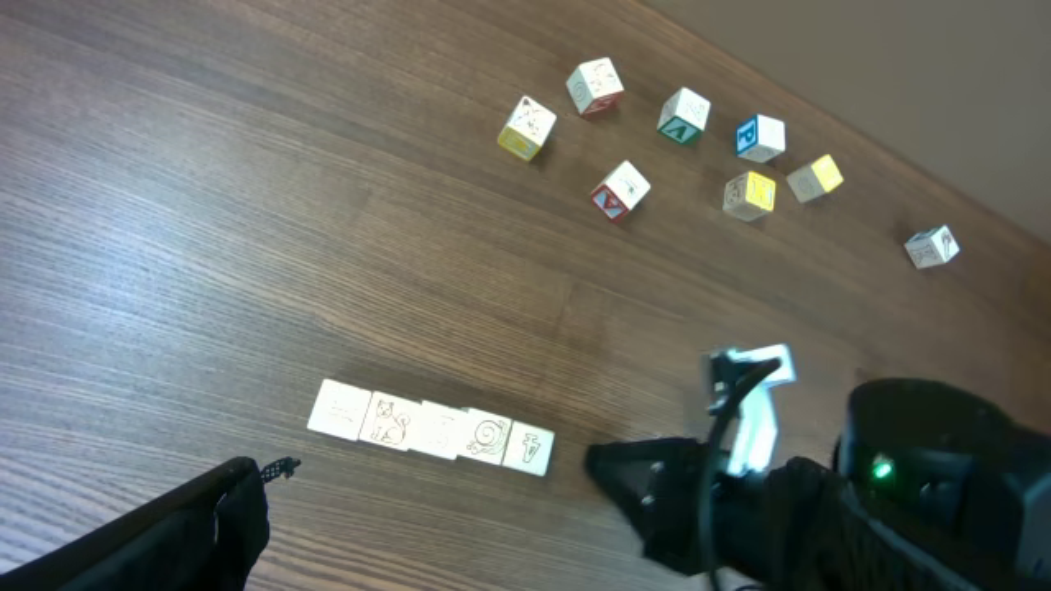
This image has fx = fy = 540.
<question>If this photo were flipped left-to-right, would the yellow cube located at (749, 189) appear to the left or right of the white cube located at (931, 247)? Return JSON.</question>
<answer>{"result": "right"}</answer>
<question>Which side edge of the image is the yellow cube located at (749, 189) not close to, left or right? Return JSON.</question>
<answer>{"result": "left"}</answer>
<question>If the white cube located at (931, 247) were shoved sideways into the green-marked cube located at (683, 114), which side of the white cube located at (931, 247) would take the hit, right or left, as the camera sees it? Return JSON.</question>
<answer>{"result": "left"}</answer>
